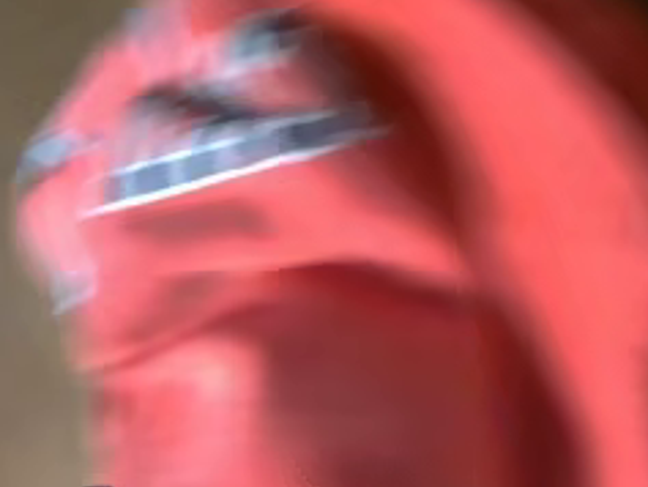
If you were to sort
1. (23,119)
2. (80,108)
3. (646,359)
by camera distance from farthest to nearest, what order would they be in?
(23,119) > (80,108) > (646,359)

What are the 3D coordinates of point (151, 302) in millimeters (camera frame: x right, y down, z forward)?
(-37, 13, 205)

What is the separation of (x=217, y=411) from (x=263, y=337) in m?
0.02

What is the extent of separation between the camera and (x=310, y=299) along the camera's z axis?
0.19 metres

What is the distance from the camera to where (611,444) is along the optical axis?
0.19 meters

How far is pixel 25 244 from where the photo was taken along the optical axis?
14.70 inches

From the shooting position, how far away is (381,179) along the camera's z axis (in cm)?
18.9

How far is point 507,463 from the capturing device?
0.19m

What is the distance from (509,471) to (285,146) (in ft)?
0.28

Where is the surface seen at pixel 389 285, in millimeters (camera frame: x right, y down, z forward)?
(15, 9, 194)

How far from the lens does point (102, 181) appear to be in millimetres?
218

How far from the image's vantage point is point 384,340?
191 mm

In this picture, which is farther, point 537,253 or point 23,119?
point 23,119

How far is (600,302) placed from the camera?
183 millimetres

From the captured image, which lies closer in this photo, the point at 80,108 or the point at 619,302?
the point at 619,302

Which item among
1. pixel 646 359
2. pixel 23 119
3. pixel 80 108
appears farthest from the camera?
pixel 23 119

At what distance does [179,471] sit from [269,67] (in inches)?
3.41

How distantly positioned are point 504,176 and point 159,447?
9.4 centimetres

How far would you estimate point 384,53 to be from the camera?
0.20 m

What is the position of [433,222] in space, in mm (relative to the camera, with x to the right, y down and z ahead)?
(24, -4, 191)

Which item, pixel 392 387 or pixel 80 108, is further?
pixel 80 108

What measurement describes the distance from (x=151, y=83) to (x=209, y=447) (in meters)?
0.09
